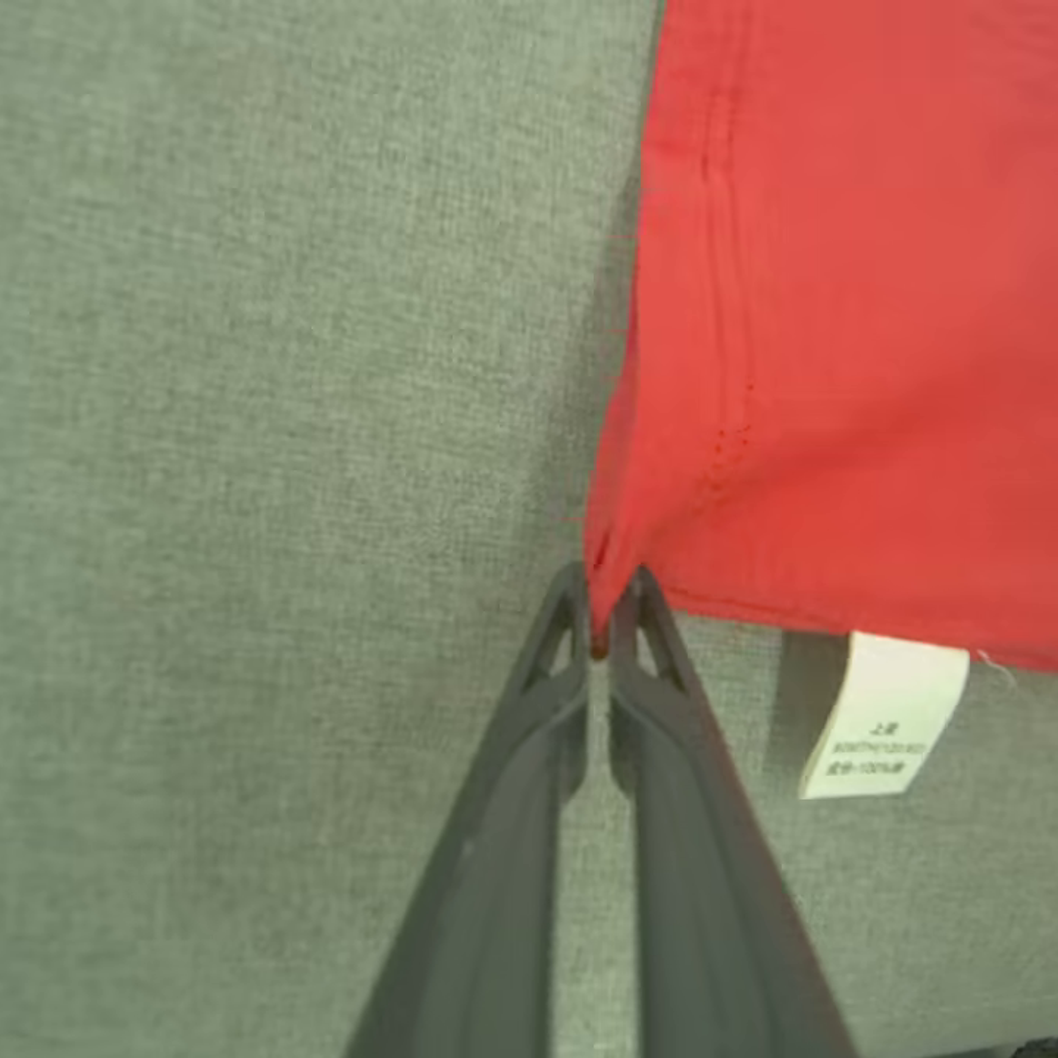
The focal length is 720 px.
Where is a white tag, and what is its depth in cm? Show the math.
Pixel: (904, 681)
Opposite edges: (861, 795), (914, 643)
Apparent size = sqrt((914 - 861)^2 + (795 - 643)^2) = 161 px
Real size ≈ 3.0 cm
Distance from the camera = focal length * real size / apparent size = 720 * 3.0 / 161 = 13.4 cm
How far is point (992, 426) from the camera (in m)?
0.148
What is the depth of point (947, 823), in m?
0.140
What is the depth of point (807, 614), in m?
0.133
